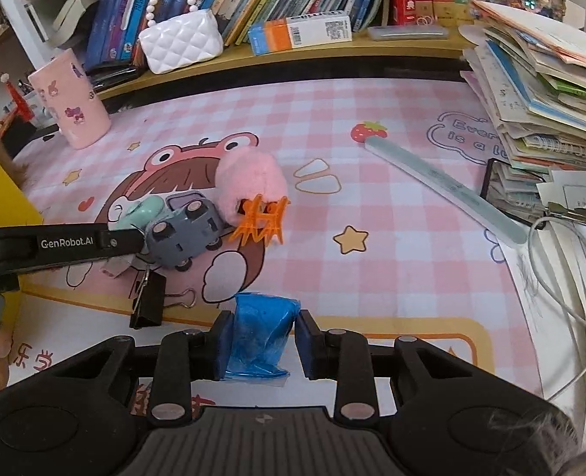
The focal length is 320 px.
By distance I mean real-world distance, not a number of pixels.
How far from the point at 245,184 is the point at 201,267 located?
7.5 cm

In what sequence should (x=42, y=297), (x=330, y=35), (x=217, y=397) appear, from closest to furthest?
(x=217, y=397)
(x=42, y=297)
(x=330, y=35)

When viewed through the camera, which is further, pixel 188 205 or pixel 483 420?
pixel 188 205

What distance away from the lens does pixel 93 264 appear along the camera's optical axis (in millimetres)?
265

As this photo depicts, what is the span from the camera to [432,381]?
66mm

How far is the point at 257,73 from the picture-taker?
443 mm

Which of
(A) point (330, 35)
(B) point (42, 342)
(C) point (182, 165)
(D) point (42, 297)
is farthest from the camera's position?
(A) point (330, 35)

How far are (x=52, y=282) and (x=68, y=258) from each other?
0.656 feet

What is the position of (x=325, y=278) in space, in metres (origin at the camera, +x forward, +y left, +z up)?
(0.218, -0.023, -0.027)

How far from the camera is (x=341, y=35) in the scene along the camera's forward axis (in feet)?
1.276

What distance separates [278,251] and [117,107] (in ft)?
1.601

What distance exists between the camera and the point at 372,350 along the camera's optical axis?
0.309ft

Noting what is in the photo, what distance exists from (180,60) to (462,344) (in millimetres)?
514

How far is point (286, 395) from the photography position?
0.568 ft

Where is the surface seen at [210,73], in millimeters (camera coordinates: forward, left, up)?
(457, 128, 266)

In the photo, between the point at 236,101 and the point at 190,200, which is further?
the point at 236,101

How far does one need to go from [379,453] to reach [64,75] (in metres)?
0.541

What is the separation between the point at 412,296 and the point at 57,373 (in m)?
0.195

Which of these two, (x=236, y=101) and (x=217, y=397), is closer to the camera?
(x=217, y=397)

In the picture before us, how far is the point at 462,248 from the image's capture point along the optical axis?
212mm

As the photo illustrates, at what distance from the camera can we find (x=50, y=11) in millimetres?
378

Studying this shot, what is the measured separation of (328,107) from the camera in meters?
0.357

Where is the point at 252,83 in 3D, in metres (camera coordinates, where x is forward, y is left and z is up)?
(0.450, 0.058, 0.236)
